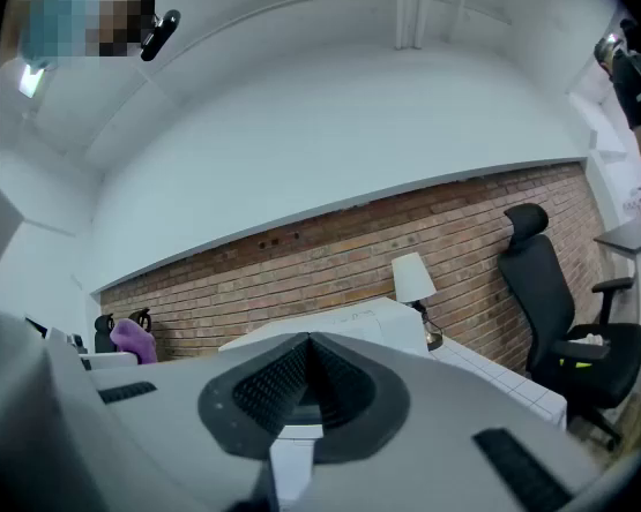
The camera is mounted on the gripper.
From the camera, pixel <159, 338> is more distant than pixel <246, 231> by 0.12 m.
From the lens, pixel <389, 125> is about 0.75 m away.
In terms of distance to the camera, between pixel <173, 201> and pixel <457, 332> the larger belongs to pixel <173, 201>.
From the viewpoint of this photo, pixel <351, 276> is 0.81 m away.
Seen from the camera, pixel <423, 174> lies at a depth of 0.69 m.
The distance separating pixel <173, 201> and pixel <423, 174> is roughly 1.44 m.
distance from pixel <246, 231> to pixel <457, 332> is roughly 1.12 m
